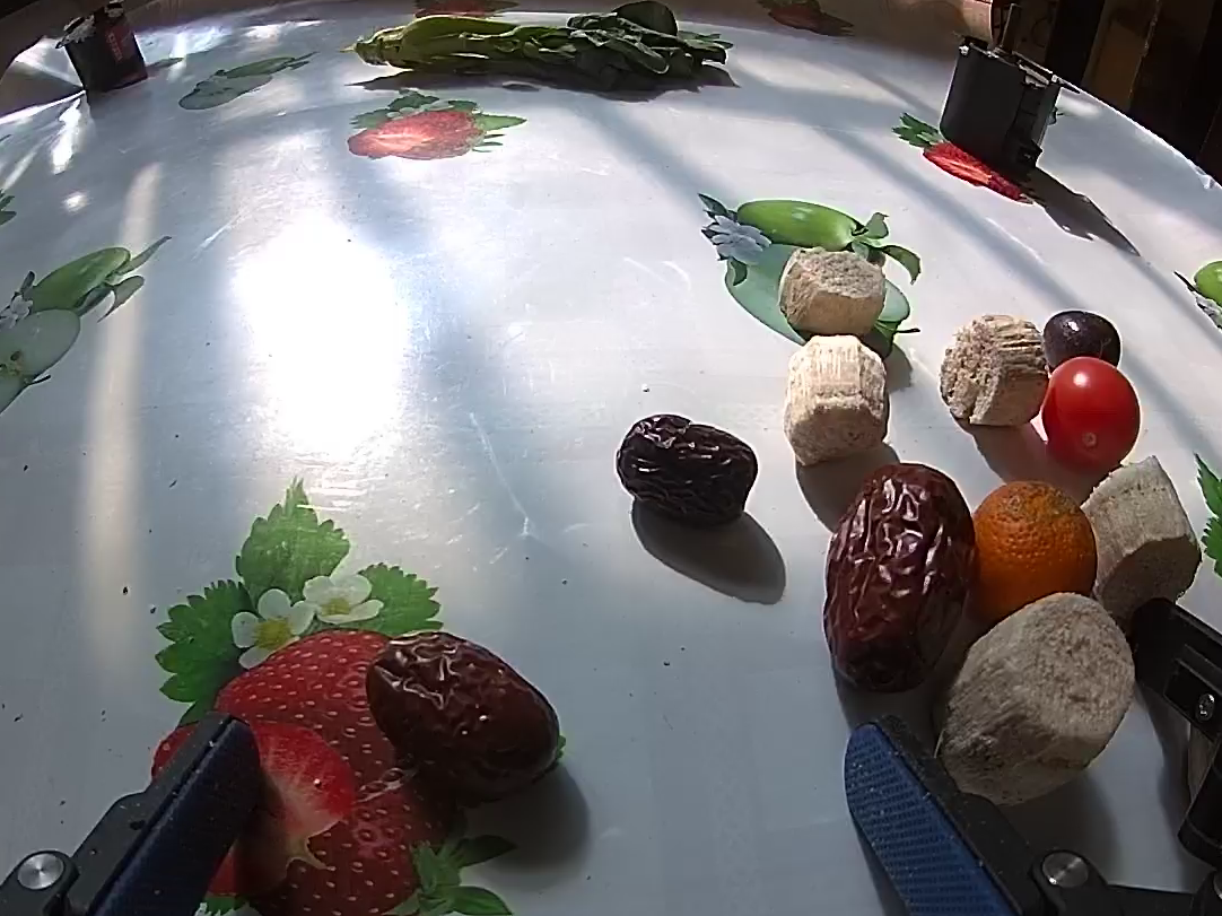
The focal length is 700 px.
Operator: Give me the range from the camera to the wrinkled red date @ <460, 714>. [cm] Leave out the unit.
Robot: 9.6
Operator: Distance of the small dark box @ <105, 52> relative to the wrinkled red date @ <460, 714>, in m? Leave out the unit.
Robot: 0.579
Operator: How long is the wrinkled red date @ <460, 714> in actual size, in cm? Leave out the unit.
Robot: 3.0
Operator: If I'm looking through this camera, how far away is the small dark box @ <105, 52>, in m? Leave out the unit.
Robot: 0.364
